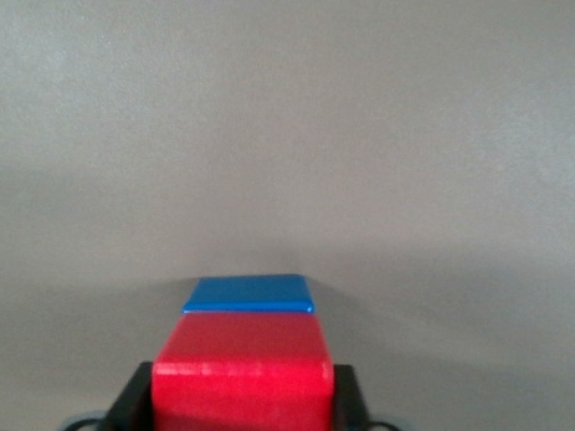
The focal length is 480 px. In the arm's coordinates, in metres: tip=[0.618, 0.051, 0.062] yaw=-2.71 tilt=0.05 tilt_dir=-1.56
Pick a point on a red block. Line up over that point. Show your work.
Red block: pixel (242, 380)
Where the gripper would land: (251, 390)
Offset right in the image ~ -0.001 m
Offset up in the image ~ 0.016 m
Image right, in the arm's axes = (cos(yaw), sin(yaw)) = (cos(-2.71), sin(-2.71)) = (-0.908, -0.418)
Image up, in the arm's axes = (-sin(yaw), cos(yaw)) = (0.418, -0.908)
Move = offset right * image right + offset up * image up = -0.001 * (-0.908, -0.418) + 0.016 * (0.418, -0.908) = (0.008, -0.014) m
Target = tip + move = (0.618, 0.051) + (0.008, -0.014) = (0.626, 0.037) m
Distance to move = sqrt(0.008**2 + (-0.014)**2) = 0.016 m
Lined up before moving (within 0.02 m)? 0.016 < 0.02, so yes
